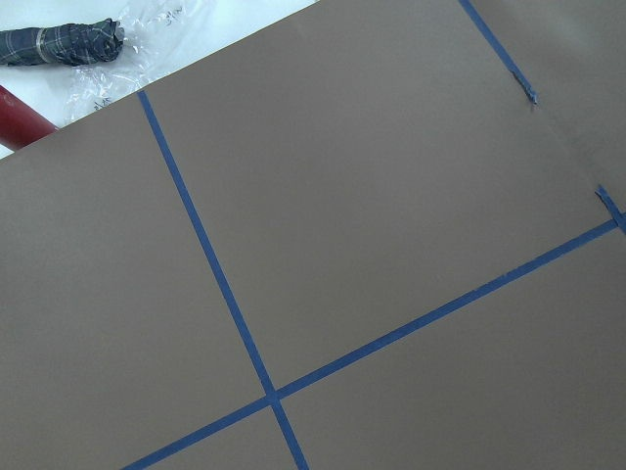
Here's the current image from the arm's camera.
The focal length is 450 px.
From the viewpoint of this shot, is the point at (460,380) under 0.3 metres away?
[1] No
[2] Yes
1
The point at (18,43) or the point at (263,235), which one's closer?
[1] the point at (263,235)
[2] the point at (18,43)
1
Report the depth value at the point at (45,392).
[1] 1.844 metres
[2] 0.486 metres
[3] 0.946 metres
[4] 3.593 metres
2
